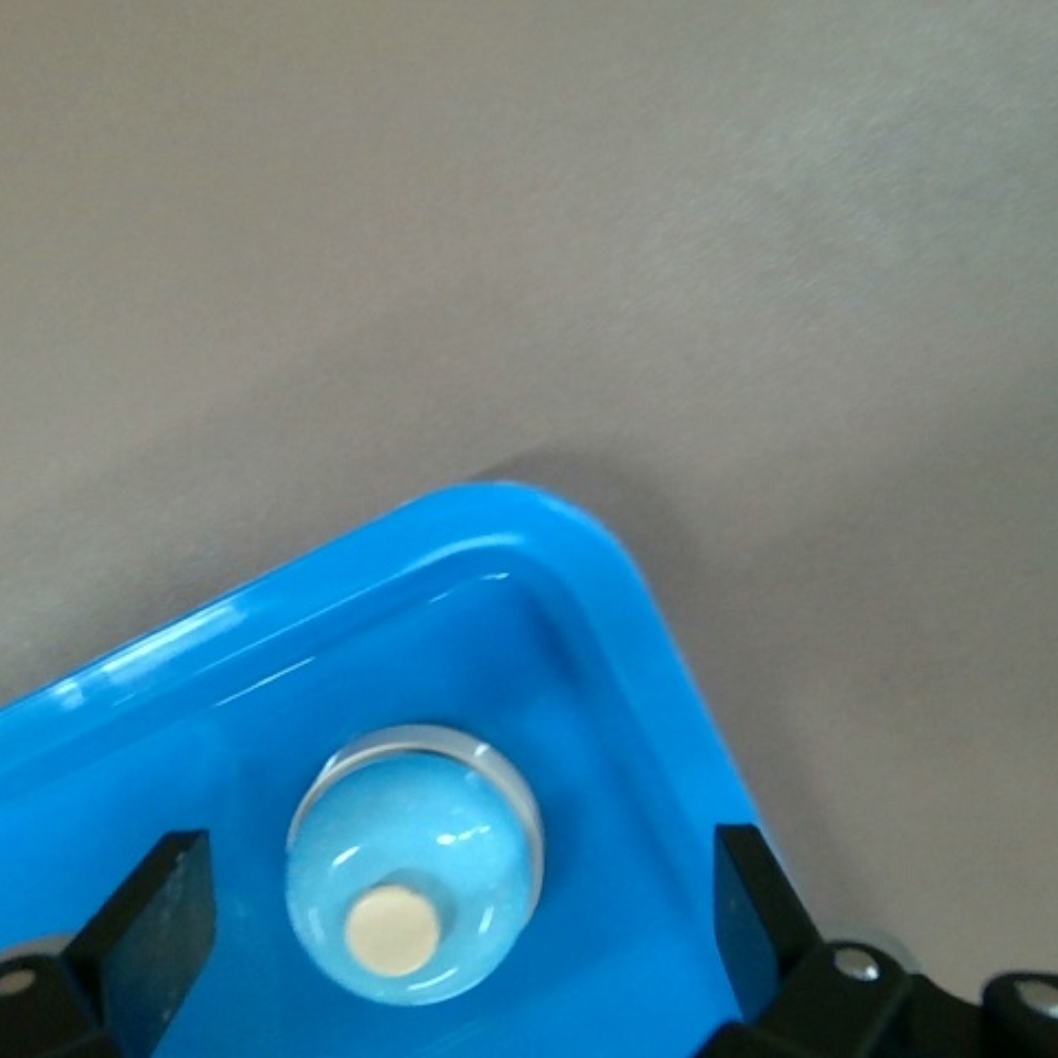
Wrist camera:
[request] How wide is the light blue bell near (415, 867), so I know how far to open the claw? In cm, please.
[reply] 6.1 centimetres
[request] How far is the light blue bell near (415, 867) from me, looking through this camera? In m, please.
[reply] Roughly 0.190 metres.
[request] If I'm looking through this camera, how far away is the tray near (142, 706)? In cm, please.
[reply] That's 19.5 centimetres.
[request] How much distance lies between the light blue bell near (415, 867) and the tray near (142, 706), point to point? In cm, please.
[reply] Estimated: 7.2 centimetres.
